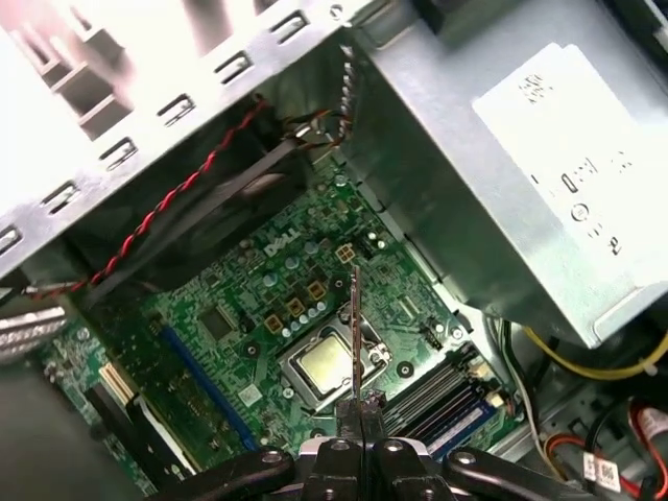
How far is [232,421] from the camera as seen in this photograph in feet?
0.892

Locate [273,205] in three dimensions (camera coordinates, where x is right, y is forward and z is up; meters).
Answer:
(-0.031, 0.223, 0.027)

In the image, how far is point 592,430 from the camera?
9.04 inches

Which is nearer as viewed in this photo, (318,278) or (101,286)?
(101,286)

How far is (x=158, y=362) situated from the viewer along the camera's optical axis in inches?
9.56

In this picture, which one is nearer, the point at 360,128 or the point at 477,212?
the point at 477,212

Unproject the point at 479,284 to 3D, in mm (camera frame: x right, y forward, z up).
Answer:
(76, 214, -15)

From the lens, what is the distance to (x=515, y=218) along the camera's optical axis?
14.4 cm

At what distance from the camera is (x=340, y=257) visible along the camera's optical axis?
0.908ft

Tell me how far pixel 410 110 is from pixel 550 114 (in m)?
0.049

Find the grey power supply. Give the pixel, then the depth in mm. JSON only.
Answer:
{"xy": [522, 177], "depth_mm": 144}

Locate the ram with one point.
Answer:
(356, 324)

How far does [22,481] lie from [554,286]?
0.281 meters

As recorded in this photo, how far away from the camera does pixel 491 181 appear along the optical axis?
0.144 metres

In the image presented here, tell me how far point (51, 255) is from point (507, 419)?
28.7cm

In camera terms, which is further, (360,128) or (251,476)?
(360,128)

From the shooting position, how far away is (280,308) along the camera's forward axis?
285 millimetres

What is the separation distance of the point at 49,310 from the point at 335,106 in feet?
0.646

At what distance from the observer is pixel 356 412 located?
141 millimetres

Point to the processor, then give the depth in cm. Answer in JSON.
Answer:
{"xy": [324, 365], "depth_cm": 27.9}
